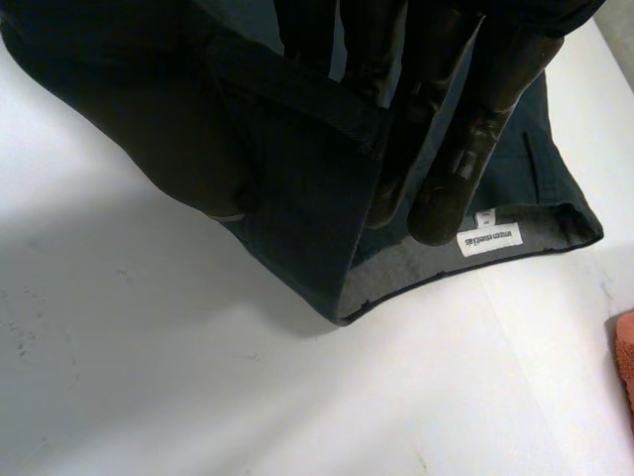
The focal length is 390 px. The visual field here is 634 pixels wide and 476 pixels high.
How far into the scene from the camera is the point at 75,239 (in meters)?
0.153

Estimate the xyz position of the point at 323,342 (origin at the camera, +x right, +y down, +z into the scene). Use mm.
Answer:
(5, 53, 191)

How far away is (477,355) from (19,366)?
0.230 m

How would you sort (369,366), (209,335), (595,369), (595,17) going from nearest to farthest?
(209,335), (369,366), (595,369), (595,17)

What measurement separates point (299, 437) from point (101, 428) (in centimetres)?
8.0

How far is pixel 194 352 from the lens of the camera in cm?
16.2

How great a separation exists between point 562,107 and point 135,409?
0.481 meters

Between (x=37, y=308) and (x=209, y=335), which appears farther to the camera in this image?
(x=209, y=335)

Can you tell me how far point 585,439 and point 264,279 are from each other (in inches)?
10.08

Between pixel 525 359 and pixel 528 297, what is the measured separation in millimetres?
46

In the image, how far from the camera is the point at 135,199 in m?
0.169

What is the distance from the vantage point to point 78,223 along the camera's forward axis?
15.6cm

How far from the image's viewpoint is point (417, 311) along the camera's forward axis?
224 millimetres

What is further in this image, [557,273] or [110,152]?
[557,273]

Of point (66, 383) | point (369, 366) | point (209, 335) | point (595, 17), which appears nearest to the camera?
point (66, 383)

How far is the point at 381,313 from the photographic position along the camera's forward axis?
8.35 inches

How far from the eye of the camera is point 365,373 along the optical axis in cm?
19.7

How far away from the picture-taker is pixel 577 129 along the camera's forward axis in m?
0.424

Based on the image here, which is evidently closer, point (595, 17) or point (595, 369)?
point (595, 369)

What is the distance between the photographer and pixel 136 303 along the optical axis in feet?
0.517

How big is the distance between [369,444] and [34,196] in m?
0.183

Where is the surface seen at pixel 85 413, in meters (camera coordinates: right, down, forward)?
(-0.082, 0.064, 0.138)

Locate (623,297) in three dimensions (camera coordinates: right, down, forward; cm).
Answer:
(28.6, 5.8, 35.6)
